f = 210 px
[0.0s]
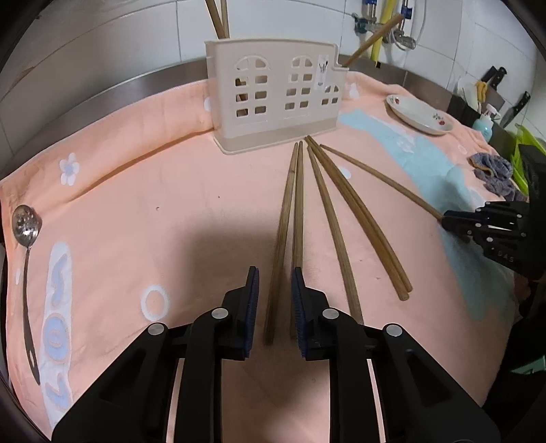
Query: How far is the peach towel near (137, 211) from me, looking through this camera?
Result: 18.6 centimeters
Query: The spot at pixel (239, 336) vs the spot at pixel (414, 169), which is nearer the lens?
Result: The spot at pixel (239, 336)
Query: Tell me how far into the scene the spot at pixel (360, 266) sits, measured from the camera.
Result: 15.9 centimeters
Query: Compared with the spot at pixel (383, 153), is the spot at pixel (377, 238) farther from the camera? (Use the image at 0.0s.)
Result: No
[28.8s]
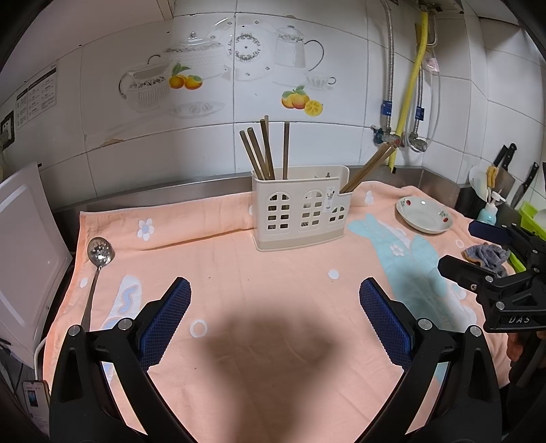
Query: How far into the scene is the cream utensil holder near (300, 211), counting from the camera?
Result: 36.7 centimeters
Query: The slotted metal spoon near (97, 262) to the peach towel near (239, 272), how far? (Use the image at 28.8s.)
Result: 31.0 centimeters
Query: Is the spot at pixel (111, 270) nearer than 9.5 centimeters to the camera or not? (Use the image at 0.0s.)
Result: No
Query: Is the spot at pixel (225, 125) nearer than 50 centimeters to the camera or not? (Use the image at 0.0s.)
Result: Yes
